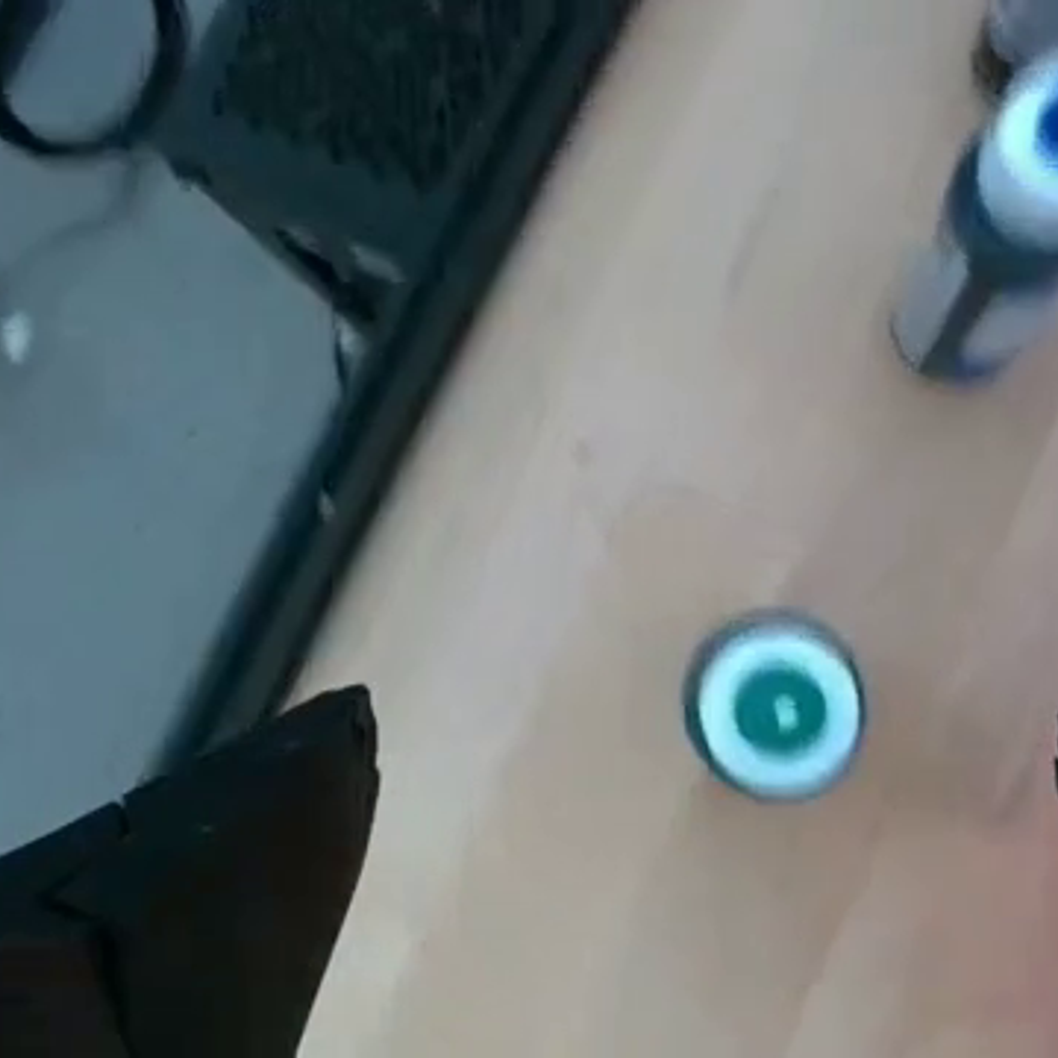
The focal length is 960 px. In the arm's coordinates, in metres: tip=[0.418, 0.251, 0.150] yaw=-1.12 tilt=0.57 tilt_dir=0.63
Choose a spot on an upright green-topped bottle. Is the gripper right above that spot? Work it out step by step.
Upright green-topped bottle: at (777, 709)
Spot straight below the gripper: (718, 717)
Error right in the picture ≈ 0.009 m
Error up in the picture ≈ 0.001 m
Picture right, in the arm's axes = (cos(yaw), sin(yaw)) = (cos(-1.12), sin(-1.12)) = (0.436, -0.900)
Picture up, in the arm's axes = (-sin(yaw), cos(yaw)) = (0.900, 0.436)
Move = error right × picture right + error up × picture up = 0.009 × (0.436, -0.900) + 0.001 × (0.900, 0.436) = (0.005, -0.008) m
New position = tip + move = (0.418, 0.251) + (0.005, -0.008) = (0.423, 0.243) m
Length of the move = √(0.005² + (-0.008)²) = 0.009 m
Lined up (within 0.02 m)? 0.009 < 0.02, so yes
